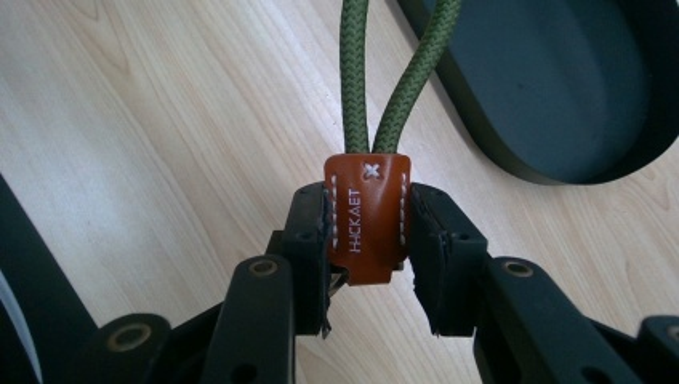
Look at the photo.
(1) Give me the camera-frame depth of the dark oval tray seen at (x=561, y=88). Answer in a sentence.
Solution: Measured from the camera, the dark oval tray seen at (x=561, y=88) is 251 mm away.
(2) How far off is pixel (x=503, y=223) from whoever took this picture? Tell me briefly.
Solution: Pixel (x=503, y=223) sits 247 mm from the camera.
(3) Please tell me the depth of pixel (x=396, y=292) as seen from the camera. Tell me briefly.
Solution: The camera sees pixel (x=396, y=292) at a depth of 239 mm.
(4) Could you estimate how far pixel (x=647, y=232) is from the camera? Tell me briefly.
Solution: Pixel (x=647, y=232) appears at a camera distance of 256 mm.
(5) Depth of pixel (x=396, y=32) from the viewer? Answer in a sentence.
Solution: Seen from the camera, pixel (x=396, y=32) lies at a depth of 243 mm.
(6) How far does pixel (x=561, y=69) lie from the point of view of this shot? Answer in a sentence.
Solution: The estimated depth of pixel (x=561, y=69) from the camera is 252 mm.
